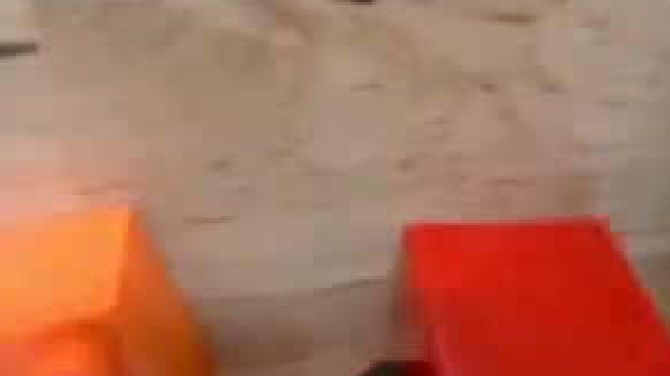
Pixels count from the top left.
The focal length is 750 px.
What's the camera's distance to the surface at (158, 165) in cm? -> approximately 10.3 centimeters
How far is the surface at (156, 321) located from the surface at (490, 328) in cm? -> approximately 4.3 centimeters
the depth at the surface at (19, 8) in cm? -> approximately 9.1 centimeters
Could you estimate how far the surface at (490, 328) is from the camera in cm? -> approximately 9.3 centimeters
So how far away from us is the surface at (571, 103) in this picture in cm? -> approximately 10.4 centimeters
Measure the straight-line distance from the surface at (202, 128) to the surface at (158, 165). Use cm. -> approximately 0.8 centimeters
